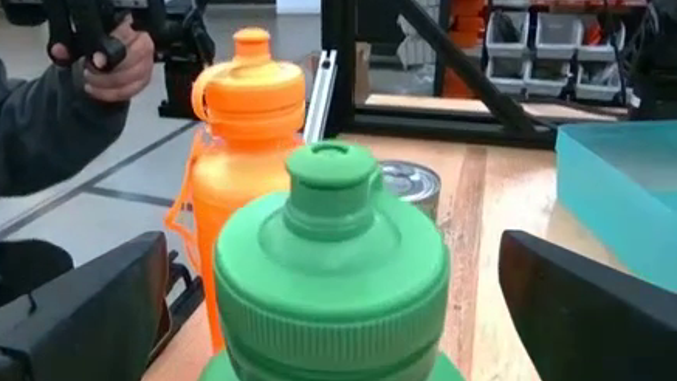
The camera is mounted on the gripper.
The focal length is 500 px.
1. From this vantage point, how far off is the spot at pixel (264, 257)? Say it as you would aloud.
nine centimetres
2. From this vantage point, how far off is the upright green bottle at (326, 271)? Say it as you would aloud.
nine centimetres
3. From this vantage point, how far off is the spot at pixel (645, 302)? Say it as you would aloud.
eight centimetres
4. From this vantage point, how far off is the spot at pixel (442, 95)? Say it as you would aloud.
two hundred sixty-eight centimetres
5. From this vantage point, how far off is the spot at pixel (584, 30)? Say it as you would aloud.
two hundred five centimetres
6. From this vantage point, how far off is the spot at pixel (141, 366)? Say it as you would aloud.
nine centimetres
